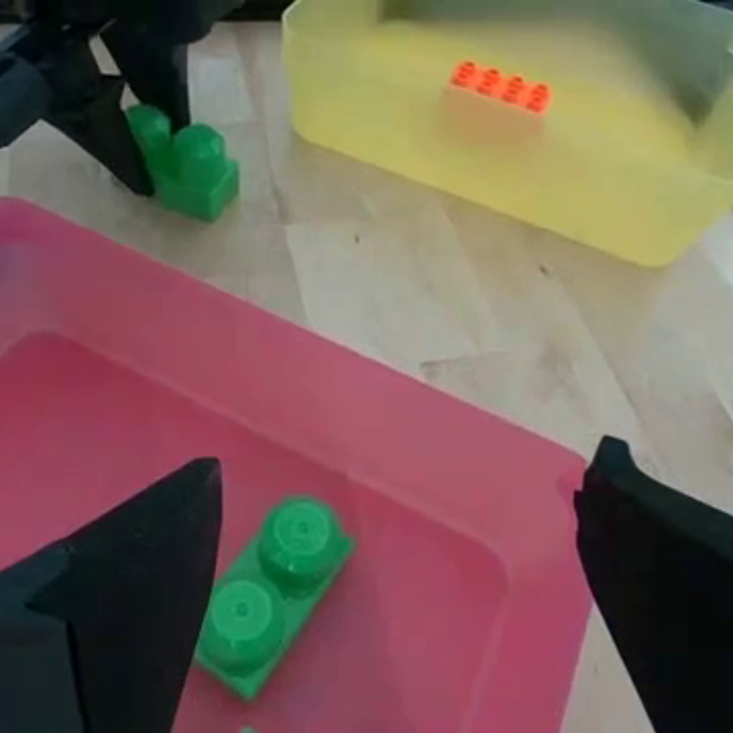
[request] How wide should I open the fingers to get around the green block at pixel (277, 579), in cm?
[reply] 3.0 centimetres
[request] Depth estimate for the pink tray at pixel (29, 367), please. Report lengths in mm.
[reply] 284 millimetres
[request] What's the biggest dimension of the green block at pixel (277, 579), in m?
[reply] 0.062 metres
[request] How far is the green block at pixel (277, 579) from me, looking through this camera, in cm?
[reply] 21.5 centimetres
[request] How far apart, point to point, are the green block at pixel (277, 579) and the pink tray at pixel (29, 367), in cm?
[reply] 15.0 centimetres
